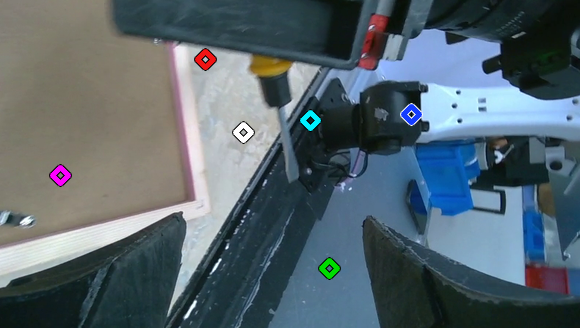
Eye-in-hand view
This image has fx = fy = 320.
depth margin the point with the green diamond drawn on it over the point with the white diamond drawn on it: 11.8 cm
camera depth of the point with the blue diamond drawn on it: 38.1 cm
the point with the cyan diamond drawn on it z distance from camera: 45.4 cm
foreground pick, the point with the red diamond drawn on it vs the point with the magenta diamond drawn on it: the point with the magenta diamond drawn on it
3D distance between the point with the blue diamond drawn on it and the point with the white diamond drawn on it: 20.2 cm
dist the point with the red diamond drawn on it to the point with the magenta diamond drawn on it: 17.4 cm
